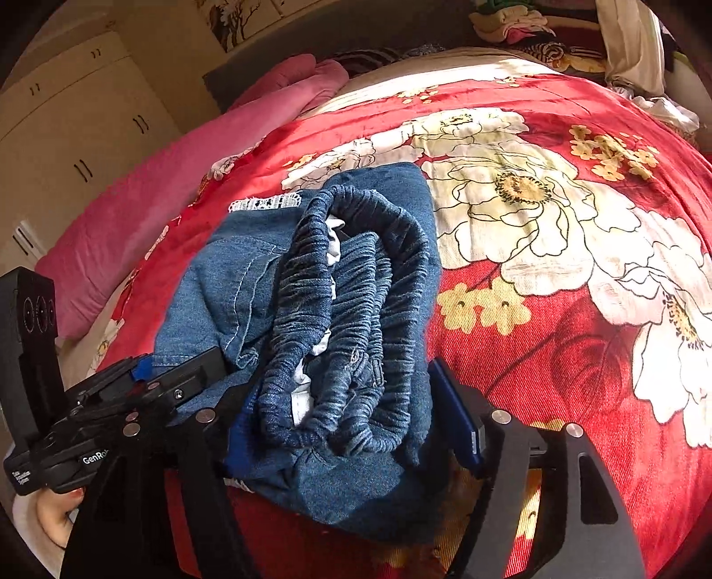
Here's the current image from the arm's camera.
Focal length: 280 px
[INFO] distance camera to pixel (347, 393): 8.6 centimeters.
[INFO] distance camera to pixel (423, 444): 8.1 centimeters.
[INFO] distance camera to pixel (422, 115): 31.3 centimeters.
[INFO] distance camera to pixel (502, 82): 33.3 centimeters.
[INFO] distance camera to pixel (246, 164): 47.3 centimeters.
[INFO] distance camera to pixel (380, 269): 11.3 centimeters.
